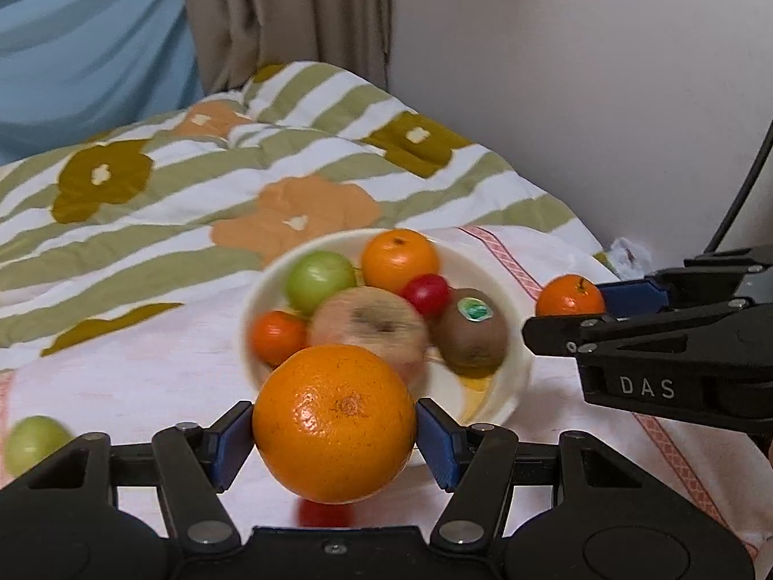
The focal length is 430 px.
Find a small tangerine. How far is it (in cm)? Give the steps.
Pixel: (278, 336)
Endpoints: (252, 352), (300, 318)
Apparent size = √((300 − 252)² + (352 − 318)²) = 59 px
Actual size ≈ 4.0 cm
Depth = focal length × actual size / apparent size = 430 × 4.0 / 59 = 29.2 cm
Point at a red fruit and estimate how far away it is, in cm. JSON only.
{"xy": [324, 513], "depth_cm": 22.3}
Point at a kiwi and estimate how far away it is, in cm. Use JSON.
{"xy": [472, 333], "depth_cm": 26.8}
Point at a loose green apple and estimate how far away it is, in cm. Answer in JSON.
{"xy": [36, 442], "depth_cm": 21.2}
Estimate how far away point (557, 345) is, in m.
0.172
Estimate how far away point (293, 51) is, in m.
1.103
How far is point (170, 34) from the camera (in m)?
1.117
